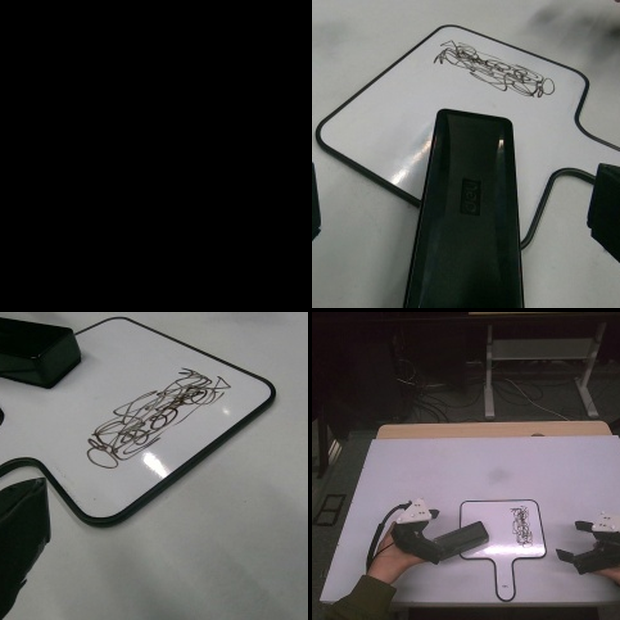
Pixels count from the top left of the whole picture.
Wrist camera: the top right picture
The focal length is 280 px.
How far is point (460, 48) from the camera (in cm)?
28.1
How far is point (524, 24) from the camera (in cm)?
33.1
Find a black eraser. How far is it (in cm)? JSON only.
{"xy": [467, 205], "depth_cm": 14.0}
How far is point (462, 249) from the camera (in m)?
0.127
